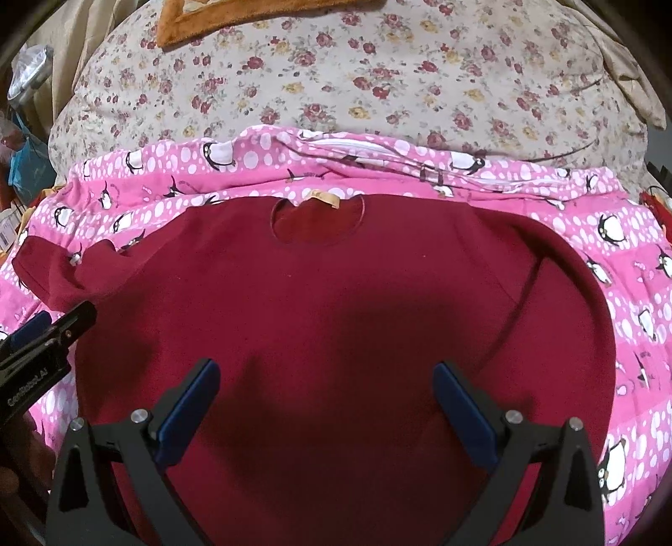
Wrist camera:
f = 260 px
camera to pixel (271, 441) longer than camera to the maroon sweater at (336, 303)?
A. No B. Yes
A
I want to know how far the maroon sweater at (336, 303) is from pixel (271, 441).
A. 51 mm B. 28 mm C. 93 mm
C
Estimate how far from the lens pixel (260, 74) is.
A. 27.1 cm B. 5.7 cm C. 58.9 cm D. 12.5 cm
A
